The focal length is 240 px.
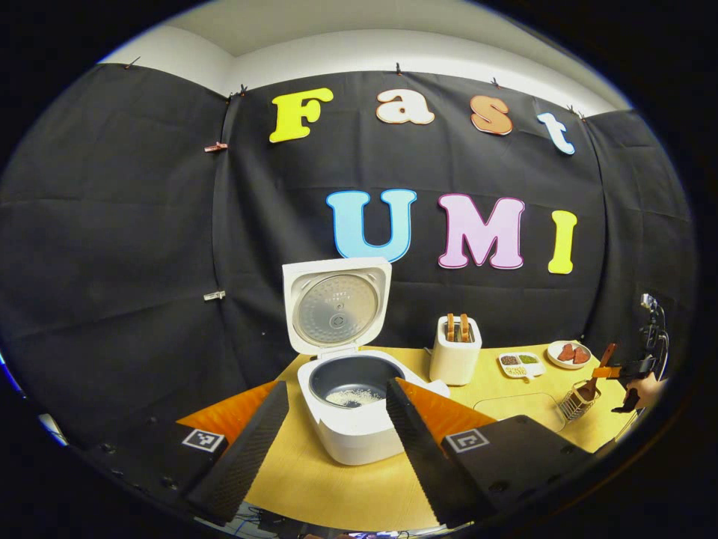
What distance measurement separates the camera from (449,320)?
2.021 ft

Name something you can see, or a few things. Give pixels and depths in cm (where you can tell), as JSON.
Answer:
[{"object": "wooden spoon", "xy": [591, 378]}, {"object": "white rice cooker", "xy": [352, 427], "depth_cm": 27.2}, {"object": "wire chopstick holder", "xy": [573, 403]}]

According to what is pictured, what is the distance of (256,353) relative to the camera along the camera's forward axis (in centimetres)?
96.6

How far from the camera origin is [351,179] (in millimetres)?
830

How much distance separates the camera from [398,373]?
1.538ft

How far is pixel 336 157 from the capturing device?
0.819m

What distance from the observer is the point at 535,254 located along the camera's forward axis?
2.490 ft

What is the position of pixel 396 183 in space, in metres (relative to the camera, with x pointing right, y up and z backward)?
(0.141, 0.356, -0.814)

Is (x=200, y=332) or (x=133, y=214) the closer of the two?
(x=133, y=214)

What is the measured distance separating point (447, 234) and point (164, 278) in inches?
39.92

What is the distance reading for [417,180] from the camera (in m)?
0.802

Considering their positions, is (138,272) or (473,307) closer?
(138,272)

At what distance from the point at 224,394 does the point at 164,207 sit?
925mm

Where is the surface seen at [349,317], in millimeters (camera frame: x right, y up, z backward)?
(-20, -124, -533)

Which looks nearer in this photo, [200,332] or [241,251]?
[200,332]

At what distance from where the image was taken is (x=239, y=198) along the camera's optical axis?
2.885 feet

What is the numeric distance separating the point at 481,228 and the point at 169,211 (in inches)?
44.49

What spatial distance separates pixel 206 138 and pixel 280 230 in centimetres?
62.4
